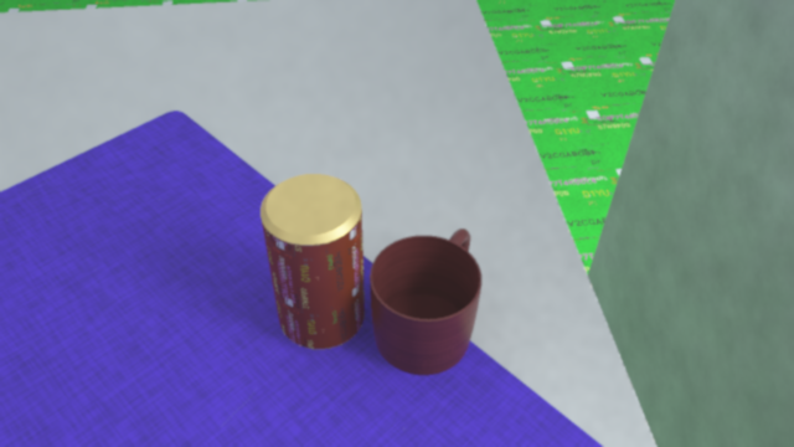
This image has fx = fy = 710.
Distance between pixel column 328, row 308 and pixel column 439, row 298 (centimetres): 11 cm
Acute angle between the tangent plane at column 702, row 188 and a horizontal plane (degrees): 90°
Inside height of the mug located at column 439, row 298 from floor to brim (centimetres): 6 cm
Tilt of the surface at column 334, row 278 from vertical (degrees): 0°
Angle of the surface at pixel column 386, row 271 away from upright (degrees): 1°
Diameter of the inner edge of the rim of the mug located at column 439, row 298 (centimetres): 7 cm
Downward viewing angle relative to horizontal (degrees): 46°
